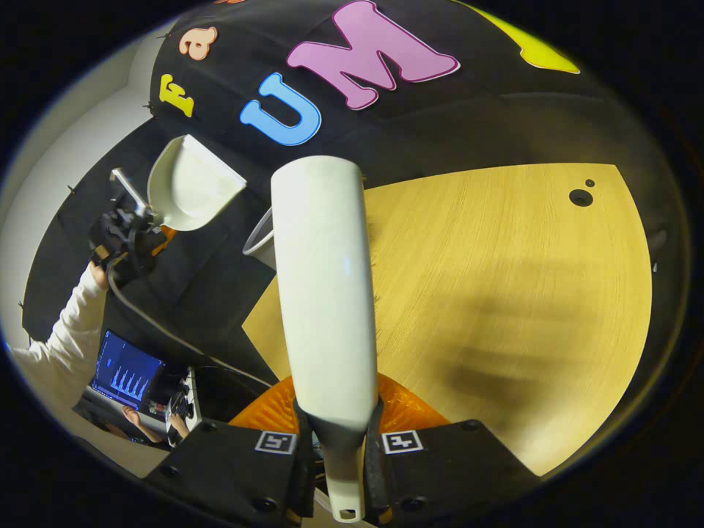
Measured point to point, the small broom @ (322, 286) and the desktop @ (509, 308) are 355 millimetres apart.
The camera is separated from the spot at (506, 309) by 313 millimetres.
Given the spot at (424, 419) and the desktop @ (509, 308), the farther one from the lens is the desktop @ (509, 308).
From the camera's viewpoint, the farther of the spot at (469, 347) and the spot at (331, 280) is the spot at (469, 347).
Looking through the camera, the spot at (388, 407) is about 89 millimetres away.
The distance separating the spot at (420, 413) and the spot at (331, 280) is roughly 78 millimetres.
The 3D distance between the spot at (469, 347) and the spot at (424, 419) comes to 298 millimetres.
